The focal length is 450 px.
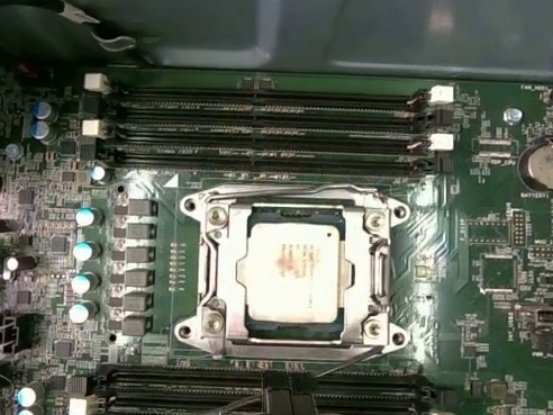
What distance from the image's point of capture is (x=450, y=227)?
0.20 meters

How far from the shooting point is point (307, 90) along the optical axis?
0.669 ft

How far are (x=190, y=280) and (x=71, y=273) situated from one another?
53 millimetres

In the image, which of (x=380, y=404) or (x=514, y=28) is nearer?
(x=514, y=28)

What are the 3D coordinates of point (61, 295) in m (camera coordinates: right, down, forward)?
(-0.096, 0.039, 0.193)

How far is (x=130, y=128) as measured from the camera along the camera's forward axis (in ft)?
0.65

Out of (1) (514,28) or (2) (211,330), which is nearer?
(1) (514,28)

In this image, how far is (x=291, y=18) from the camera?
0.16 meters

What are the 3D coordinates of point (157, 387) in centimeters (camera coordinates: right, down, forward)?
(-5.1, 7.8, 18.9)

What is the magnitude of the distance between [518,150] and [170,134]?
15.9 cm

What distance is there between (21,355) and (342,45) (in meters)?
0.19

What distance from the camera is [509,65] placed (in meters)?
0.20

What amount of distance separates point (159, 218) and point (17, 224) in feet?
0.21

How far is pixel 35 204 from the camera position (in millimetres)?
195

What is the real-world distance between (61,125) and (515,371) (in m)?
0.23

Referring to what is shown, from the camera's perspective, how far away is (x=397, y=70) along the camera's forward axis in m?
0.20

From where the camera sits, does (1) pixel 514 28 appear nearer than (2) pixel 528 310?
Yes

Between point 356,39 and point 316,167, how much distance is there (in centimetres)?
5.5

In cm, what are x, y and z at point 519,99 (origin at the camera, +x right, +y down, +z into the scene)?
(11.3, -5.0, 21.0)

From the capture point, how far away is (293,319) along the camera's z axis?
0.624ft

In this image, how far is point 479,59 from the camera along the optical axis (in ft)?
0.63
